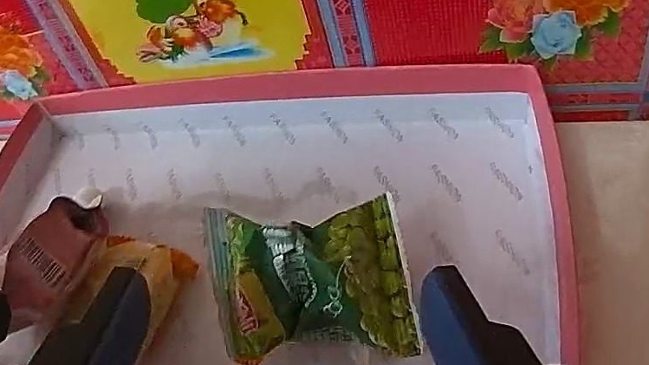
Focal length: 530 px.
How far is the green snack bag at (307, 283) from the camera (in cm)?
16.5
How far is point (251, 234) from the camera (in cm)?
16.2
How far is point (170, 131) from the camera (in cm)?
29.4
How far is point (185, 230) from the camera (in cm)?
24.5
